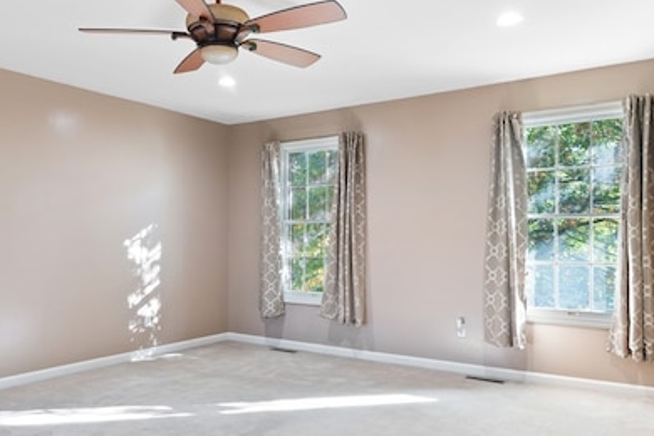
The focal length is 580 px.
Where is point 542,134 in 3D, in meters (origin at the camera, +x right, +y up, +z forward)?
(1.80, 0.68, 5.02)

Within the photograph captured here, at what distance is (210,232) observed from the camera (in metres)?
6.50

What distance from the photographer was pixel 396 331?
5530 millimetres

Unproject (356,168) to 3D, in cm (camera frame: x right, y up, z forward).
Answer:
(28, 48, 574)

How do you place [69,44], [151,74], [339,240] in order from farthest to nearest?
[339,240] > [151,74] > [69,44]

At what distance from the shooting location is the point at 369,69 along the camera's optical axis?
4666mm

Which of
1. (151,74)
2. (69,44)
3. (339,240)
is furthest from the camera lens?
(339,240)

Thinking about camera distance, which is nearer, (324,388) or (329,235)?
(324,388)

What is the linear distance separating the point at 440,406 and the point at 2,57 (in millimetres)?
4082

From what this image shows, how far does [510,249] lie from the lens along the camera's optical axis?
4912mm

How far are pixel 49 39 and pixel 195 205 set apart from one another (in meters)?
2.70

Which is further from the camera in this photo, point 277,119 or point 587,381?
point 277,119

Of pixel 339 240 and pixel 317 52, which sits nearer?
pixel 317 52

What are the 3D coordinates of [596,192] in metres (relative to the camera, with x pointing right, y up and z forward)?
(2.13, 0.20, 4.75)

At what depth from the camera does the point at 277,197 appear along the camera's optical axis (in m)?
6.33

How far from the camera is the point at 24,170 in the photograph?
15.2 feet

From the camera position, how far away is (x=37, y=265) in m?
4.70

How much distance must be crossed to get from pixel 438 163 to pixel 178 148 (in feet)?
8.88

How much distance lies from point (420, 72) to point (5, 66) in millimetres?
3260

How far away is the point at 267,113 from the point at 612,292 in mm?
3704

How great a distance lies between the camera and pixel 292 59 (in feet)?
11.3

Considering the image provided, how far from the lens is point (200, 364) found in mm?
5314

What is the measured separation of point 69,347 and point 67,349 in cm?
2
